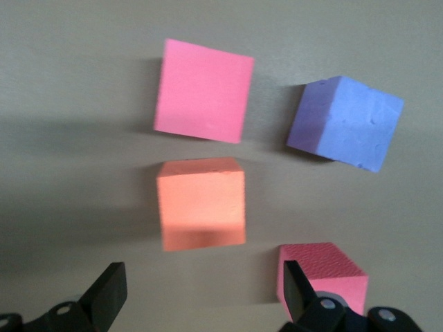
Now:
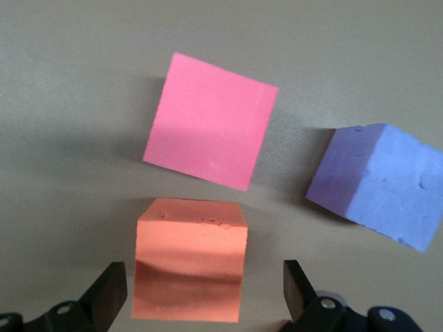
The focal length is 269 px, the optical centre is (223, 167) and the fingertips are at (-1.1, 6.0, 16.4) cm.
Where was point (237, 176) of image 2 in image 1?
[229, 133]
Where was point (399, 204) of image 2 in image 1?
[357, 138]
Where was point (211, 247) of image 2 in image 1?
[217, 189]
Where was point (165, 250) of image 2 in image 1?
[182, 196]
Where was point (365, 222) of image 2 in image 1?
[332, 155]
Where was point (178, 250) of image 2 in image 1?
[192, 194]
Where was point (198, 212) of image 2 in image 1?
[202, 166]
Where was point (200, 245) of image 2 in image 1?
[209, 189]
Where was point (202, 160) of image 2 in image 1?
[201, 123]
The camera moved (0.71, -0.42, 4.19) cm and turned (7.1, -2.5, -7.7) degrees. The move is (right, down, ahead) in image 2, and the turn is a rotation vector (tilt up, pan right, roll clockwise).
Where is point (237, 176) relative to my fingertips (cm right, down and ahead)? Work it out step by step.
Match in image 1: (229, 133)
Lens distortion: small
Corrected for the turn = (229, 133) rotated by (-7.1, 2.5, 7.7) degrees = (243, 168)
Parallax in y = 168 - 176 = -8 px, too small to triangulate
Depth by eye ≈ 14.8 cm
Right of the camera = (x - centre x) · depth / focal length = (237 - 223) · 14.8 / 269 = 0.8 cm
Down from the camera = (y - centre y) · depth / focal length = (176 - 167) · 14.8 / 269 = 0.5 cm
From the fingertips = (right, down, depth) - fingertips = (0.8, 0.5, 14.8) - (-1.1, 6.0, 16.4) = (1.9, -5.5, -1.6) cm
Would closing now pinch that exact spot? no
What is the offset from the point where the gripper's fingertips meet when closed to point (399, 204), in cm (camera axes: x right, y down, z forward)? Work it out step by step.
Match in image 1: (357, 138)
Lens distortion: small
Corrected for the turn = (357, 138) rotated by (-7.1, 2.5, 7.7) degrees = (372, 190)
Parallax in x = 372 - 399 = -27 px
Pixels from centre = 372 - 223 = 149 px
Depth = (focal length · move right - pixels from centre · move ahead) / parallax = (269 · 0.71 - 149 · 4.19) / (-27) = (190.99 - 624.31) / (-27) = -433.32 / (-27) = 16.0 cm
Right of the camera = (x - centre x) · depth / focal length = (399 - 223) · 16.0 / 269 = 10.5 cm
Down from the camera = (y - centre y) · depth / focal length = (204 - 167) · 16.0 / 269 = 2.2 cm
From the fingertips = (right, down, depth) - fingertips = (10.5, 2.2, 16.0) - (-1.1, 6.0, 16.4) = (11.6, -3.8, -0.4) cm
Would closing now pinch that exact spot? no
